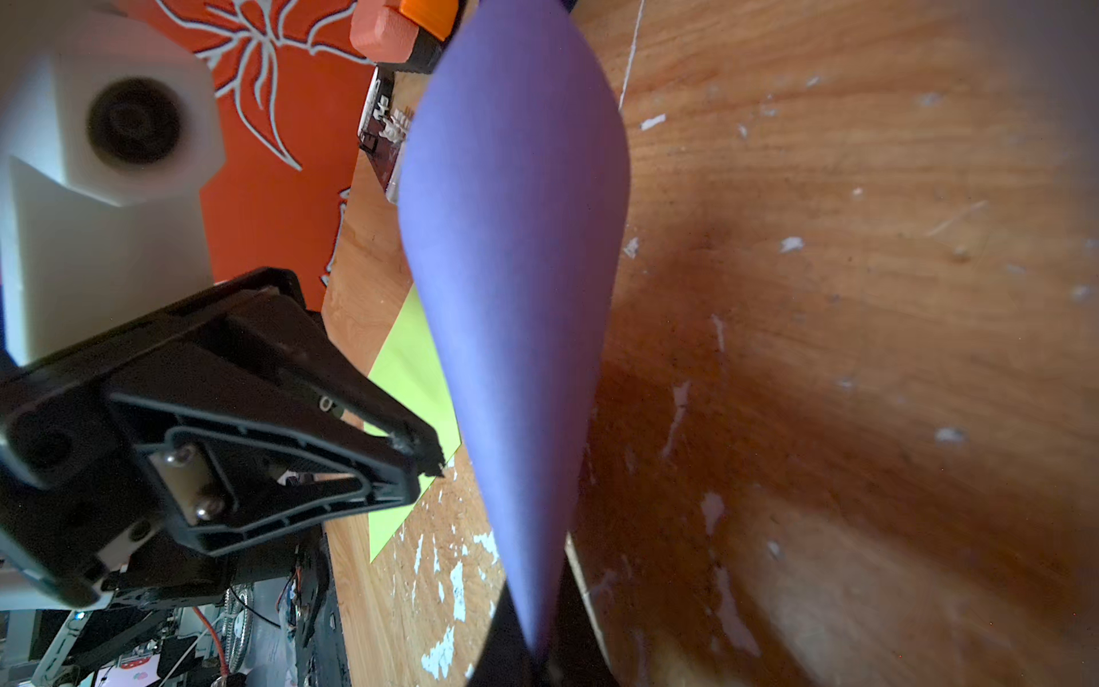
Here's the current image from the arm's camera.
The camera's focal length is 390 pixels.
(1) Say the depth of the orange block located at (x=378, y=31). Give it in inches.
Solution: About 11.9 inches.
